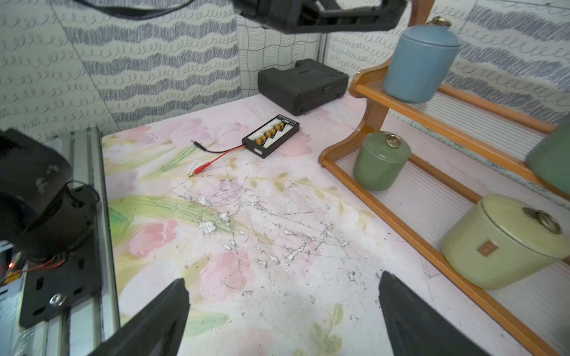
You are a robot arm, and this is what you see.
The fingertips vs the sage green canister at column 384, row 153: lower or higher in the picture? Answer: lower
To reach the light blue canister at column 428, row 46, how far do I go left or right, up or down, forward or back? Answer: 182 millimetres right, then 110 millimetres up, then 231 millimetres forward
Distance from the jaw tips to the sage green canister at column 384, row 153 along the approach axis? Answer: 232 millimetres
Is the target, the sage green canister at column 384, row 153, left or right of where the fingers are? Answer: right
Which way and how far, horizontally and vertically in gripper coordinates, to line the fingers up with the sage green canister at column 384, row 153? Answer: 159 millimetres right, then 25 millimetres down
